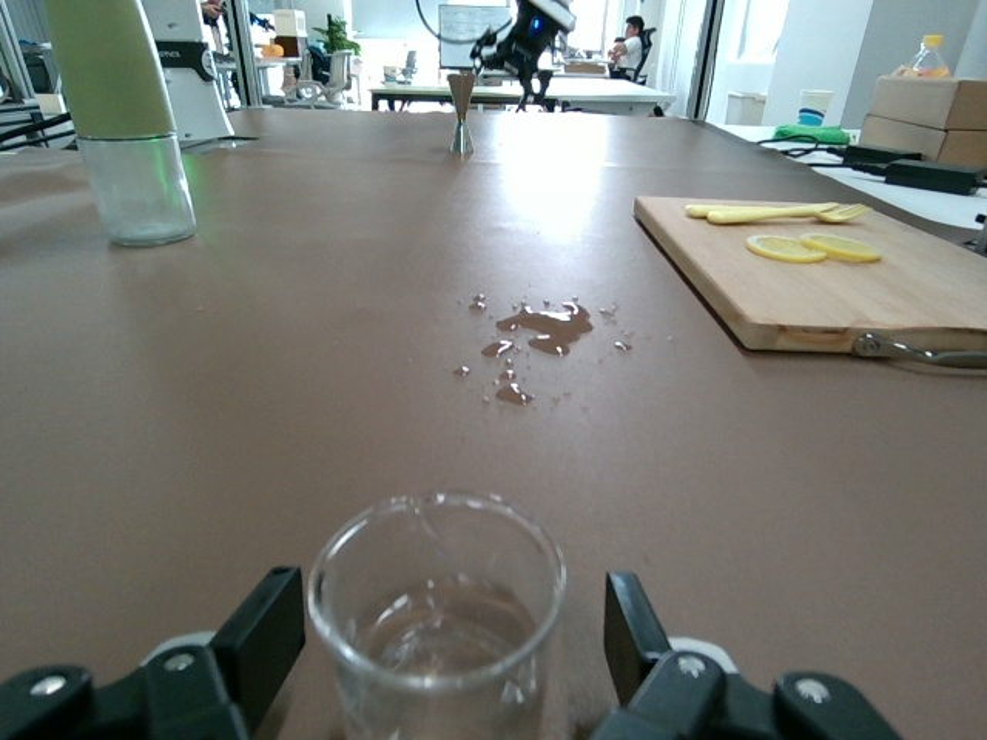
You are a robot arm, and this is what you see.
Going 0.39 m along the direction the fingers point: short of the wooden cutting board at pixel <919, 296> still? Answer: Nope.
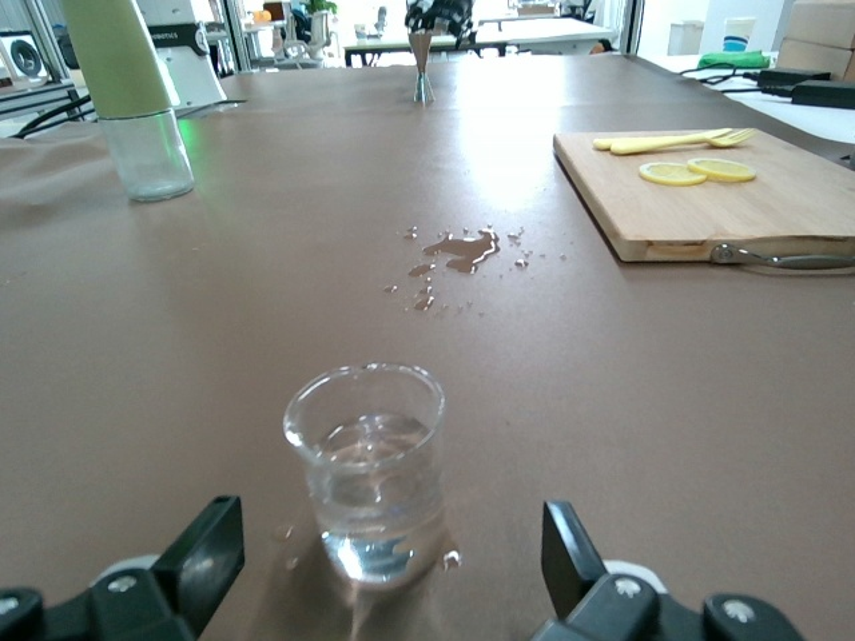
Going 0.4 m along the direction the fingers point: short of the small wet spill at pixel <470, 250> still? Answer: Nope.
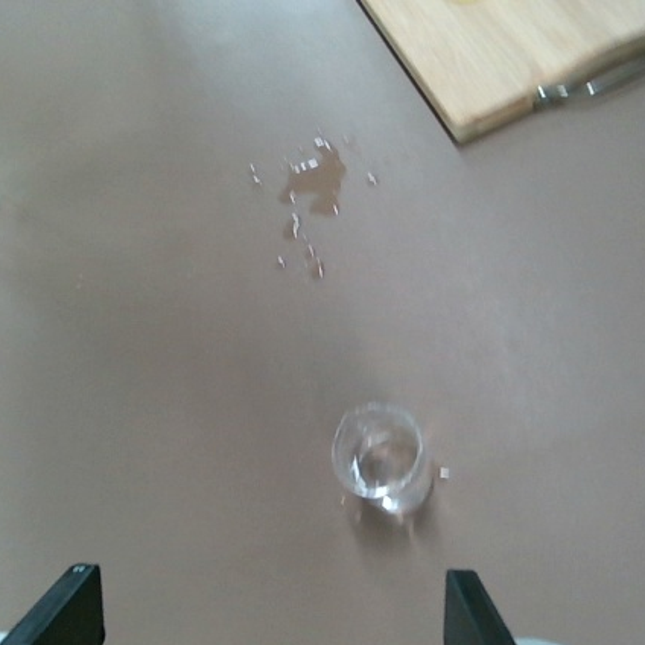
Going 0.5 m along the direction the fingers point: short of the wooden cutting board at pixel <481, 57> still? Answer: Nope.
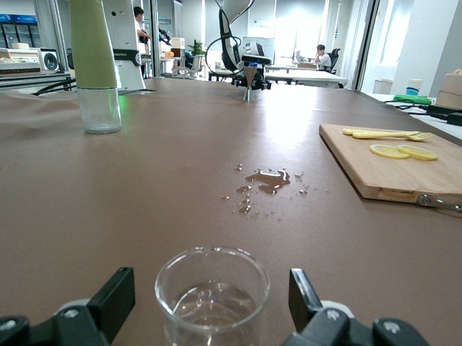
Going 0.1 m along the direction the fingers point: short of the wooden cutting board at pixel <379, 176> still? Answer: Yep.
